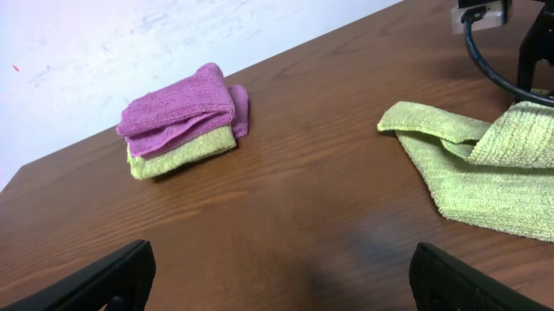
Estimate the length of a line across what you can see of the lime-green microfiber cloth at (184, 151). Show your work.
Physical size: about 14.1 cm
Edge pixels: (130, 163), (235, 141)
Size in the image = sqrt((235 - 130)^2 + (163 - 141)^2) = 107 px
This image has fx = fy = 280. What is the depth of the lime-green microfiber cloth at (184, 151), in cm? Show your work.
Depth = focal length * physical size / size in the image = 280 * 14.1 / 107 = 36.9 cm
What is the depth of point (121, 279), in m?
0.078
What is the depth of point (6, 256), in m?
0.404
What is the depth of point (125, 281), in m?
0.080
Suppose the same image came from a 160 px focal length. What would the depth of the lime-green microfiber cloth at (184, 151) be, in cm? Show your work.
Depth = focal length * physical size / size in the image = 160 * 14.1 / 107 = 21.1 cm
